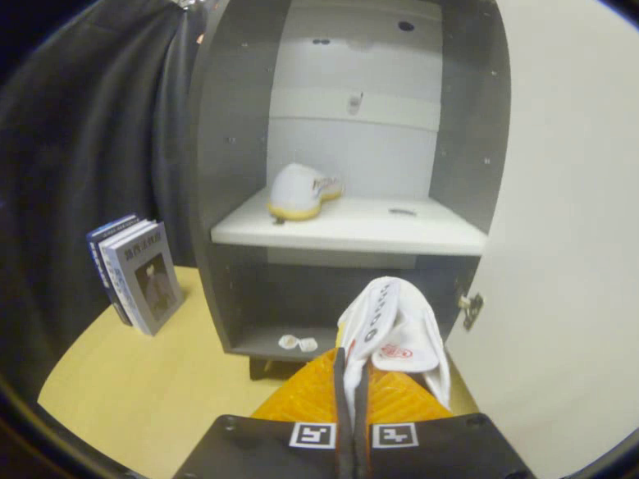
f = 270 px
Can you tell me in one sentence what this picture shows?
A gripper holds a white shoe in front of an open grey cabinet with another white shoe on its shelf, while some books stand to the left.
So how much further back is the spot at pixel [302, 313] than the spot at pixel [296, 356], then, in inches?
3.6 inches
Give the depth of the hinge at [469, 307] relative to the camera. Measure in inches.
12.3 inches
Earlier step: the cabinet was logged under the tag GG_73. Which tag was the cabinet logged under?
GG_73
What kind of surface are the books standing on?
A pale wood-look tabletop
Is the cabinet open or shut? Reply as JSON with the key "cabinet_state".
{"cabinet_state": "open"}
